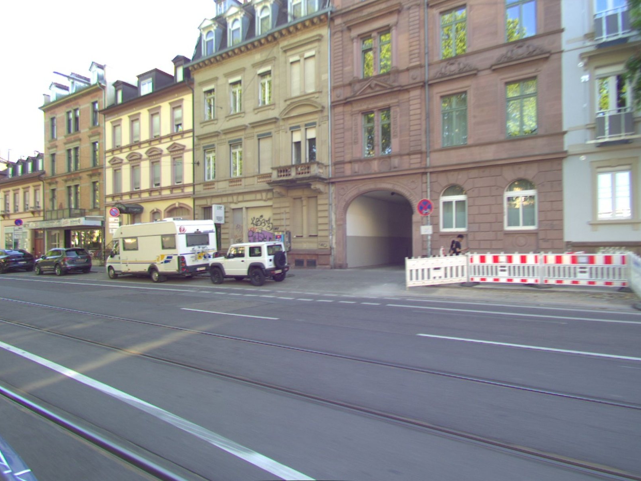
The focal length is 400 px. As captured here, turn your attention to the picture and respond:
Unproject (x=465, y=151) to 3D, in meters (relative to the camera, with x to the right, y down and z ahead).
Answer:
(6.16, -3.67, 17.19)

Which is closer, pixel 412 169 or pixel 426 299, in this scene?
pixel 426 299

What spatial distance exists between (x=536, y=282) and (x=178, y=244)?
13828 mm

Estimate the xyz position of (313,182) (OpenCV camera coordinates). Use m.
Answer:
(-0.38, -2.79, 19.96)

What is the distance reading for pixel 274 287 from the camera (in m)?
15.8

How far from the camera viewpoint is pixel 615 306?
10076mm

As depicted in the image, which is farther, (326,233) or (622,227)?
(326,233)

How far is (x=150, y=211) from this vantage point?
28.9 meters

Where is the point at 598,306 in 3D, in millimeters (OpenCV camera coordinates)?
(6869, 1586, 10153)

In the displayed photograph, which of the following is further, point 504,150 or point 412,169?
point 412,169

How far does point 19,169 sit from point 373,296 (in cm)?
4495

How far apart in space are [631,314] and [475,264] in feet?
15.9

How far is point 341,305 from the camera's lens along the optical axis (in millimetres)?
10552

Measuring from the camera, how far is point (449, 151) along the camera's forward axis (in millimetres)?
17591

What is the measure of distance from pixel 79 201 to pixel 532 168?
34.5 metres

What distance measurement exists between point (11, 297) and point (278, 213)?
1269 centimetres

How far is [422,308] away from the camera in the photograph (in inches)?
396

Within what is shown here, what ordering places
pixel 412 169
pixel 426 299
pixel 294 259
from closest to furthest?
pixel 426 299 < pixel 412 169 < pixel 294 259

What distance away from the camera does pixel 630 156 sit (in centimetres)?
1432

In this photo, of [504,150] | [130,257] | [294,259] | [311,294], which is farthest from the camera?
[294,259]

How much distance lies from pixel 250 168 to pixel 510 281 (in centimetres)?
1566

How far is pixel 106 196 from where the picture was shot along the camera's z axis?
105ft

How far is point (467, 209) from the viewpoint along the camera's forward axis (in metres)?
17.8
